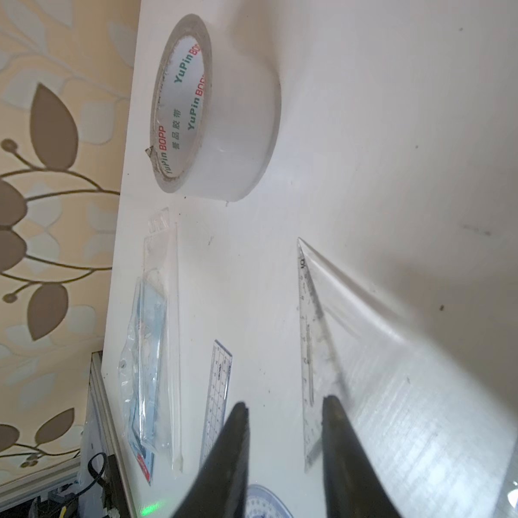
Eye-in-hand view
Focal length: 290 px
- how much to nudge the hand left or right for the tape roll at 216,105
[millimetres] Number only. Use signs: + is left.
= +33
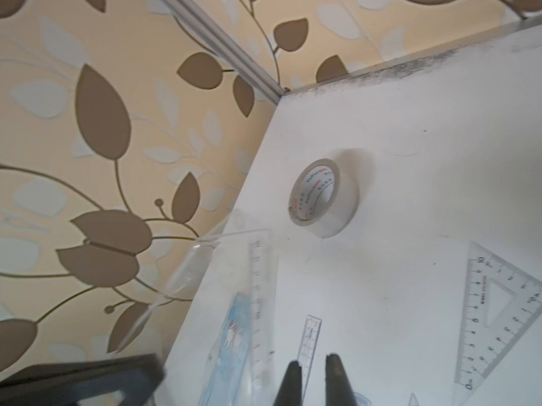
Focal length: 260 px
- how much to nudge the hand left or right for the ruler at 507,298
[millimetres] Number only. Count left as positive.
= -163
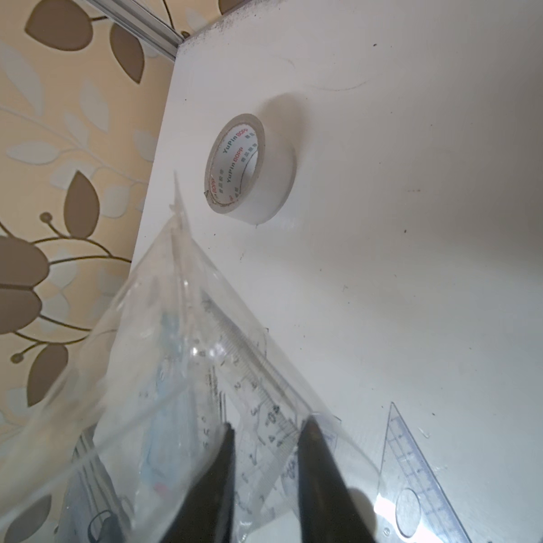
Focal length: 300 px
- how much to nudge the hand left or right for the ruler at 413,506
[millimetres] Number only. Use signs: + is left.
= -98
